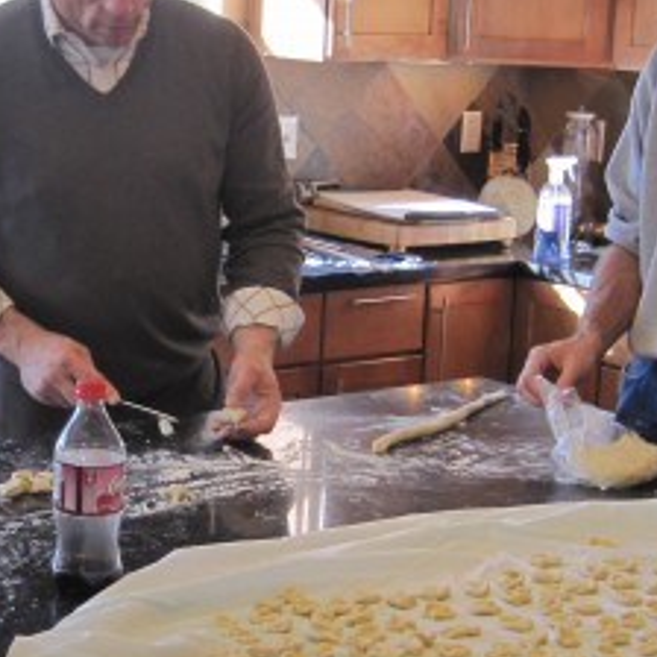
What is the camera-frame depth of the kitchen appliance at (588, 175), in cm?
471.5
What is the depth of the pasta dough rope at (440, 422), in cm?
242.2
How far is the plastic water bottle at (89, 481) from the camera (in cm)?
181.7
